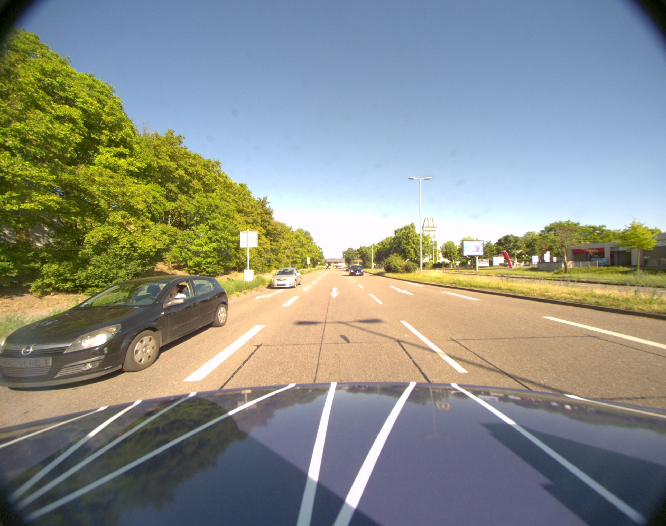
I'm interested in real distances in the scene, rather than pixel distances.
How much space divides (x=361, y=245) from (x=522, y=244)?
119ft

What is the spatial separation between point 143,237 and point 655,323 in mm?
19015

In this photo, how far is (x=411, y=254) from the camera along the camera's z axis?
79771 mm

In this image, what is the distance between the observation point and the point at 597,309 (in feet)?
22.9

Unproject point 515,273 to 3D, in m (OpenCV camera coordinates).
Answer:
(25.16, 1.08, 32.49)

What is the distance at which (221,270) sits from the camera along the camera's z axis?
21.2 m

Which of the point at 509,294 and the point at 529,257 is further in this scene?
the point at 529,257

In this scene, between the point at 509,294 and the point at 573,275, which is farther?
the point at 573,275

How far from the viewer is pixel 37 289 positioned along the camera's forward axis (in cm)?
815

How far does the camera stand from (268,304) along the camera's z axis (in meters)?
10.7

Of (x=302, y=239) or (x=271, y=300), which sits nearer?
(x=271, y=300)

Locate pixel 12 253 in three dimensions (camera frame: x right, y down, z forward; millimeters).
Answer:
(-10703, -390, 7769)

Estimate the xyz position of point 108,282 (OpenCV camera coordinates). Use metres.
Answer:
(-9.92, 0.76, 10.29)

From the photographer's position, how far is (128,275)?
36.8 feet

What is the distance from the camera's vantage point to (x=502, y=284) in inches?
461

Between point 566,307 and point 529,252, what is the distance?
5887 cm

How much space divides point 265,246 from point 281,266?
59.4ft

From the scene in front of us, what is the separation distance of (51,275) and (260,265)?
2224cm

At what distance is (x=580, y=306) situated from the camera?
7.45m

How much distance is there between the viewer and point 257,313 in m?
8.67

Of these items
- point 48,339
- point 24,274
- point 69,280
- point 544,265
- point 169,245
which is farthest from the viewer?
point 544,265

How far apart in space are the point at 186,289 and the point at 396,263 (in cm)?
2536

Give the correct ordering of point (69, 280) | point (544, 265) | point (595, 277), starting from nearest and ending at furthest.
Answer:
point (69, 280) < point (595, 277) < point (544, 265)
